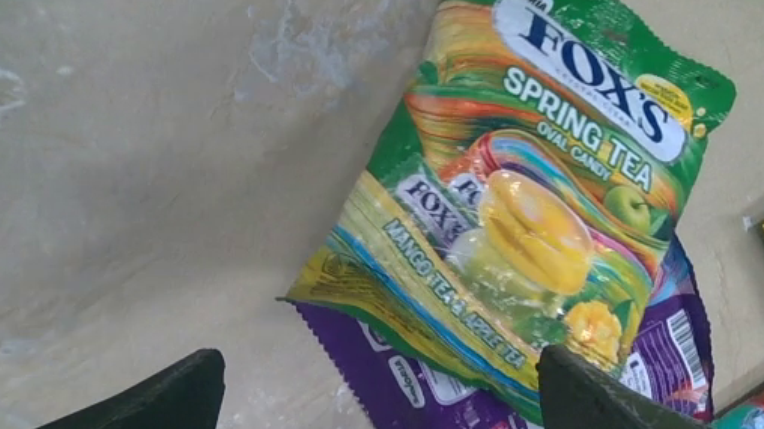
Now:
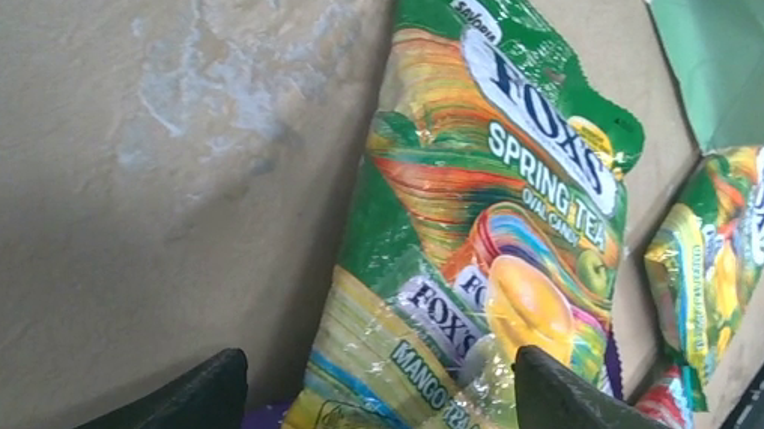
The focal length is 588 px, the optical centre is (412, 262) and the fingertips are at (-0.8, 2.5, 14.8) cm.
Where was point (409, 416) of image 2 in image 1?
[396, 275]
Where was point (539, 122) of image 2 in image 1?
[576, 71]
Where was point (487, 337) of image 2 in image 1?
[476, 229]
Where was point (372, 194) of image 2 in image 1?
[396, 119]
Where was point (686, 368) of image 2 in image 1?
out of view
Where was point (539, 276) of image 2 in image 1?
[546, 193]
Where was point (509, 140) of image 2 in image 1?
[528, 82]
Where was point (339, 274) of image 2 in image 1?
[361, 172]
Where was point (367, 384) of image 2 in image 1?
[363, 244]
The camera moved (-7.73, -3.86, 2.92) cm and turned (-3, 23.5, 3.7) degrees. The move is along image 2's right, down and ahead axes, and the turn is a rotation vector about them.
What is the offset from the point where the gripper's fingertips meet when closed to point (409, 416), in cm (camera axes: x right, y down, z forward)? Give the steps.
In image 1: (396, 275)
Lens distortion: small
Without the rotation = (396, 275) rotated by (3, -23.5, -3.7) degrees = (137, 253)
Disparity in x = 137 - 409 = -272 px
Pixels from centre = 137 - 412 = -275 px
Depth = (focal length × move right - pixels from centre × move ahead) / disparity = (588 × (-7.73) - (-275) × 2.92) / (-272) = (-4545.24 - (-803)) / (-272) = -3742.24 / (-272) = 13.8 cm
Right of the camera = (x - centre x) × depth / focal length = (409 - 412) × 13.8 / 588 = -0.1 cm
Down from the camera = (y - centre y) × depth / focal length = (416 - 262) × 13.8 / 588 = 3.6 cm
Offset = (right, down, depth) - fingertips = (-0.1, 3.6, 13.8) - (-0.8, 2.5, 14.8) = (0.7, 1.1, -1.0) cm
Between the fingers? yes
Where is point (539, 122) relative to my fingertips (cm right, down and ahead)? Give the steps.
In image 1: (576, 71)
Lens distortion: small
Without the rotation = (576, 71) rotated by (3, -23.5, -3.7) degrees = (317, 39)
Disparity in x = 317 - 539 = -222 px
Pixels from centre = 317 - 412 = -95 px
Depth = (focal length × move right - pixels from centre × move ahead) / disparity = (588 × (-7.73) - (-95) × 2.92) / (-222) = (-4545.24 - (-277.4)) / (-222) = -4267.84 / (-222) = 19.2 cm
Right of the camera = (x - centre x) × depth / focal length = (539 - 412) × 19.2 / 588 = 4.1 cm
Down from the camera = (y - centre y) × depth / focal length = (122 - 262) × 19.2 / 588 = -4.6 cm
Offset = (right, down, depth) - fingertips = (4.1, -4.6, 19.2) - (-0.8, 2.5, 14.8) = (4.9, -7.1, 4.4) cm
Between the fingers? no
